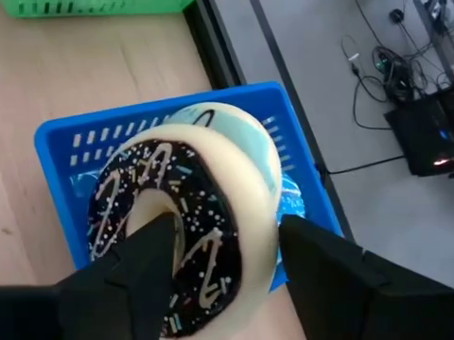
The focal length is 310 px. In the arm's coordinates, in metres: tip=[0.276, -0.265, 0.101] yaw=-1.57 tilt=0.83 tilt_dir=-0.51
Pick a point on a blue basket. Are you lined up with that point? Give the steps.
Blue basket: pixel (59, 142)
Spot straight below the gripper: (226, 222)
Offset right in the image ≈ -0.056 m
Offset up in the image ≈ 0.041 m
Image right, in the arm's axes = (cos(yaw), sin(yaw)) = (cos(-1.57), sin(-1.57)) = (0.001, -1.000)
Image up, in the arm's axes = (-sin(yaw), cos(yaw)) = (1.000, 0.001)
Move = offset right × image right + offset up × image up = -0.056 × (0.001, -1.000) + 0.041 × (1.000, 0.001) = (0.041, 0.056) m
Goal = tip + move = (0.276, -0.265) + (0.041, 0.056) = (0.317, -0.209) m
Distance to move = √(0.041² + 0.056²) = 0.069 m
Lined up (within 0.02 m)? 0.069 ≥ 0.02, so no
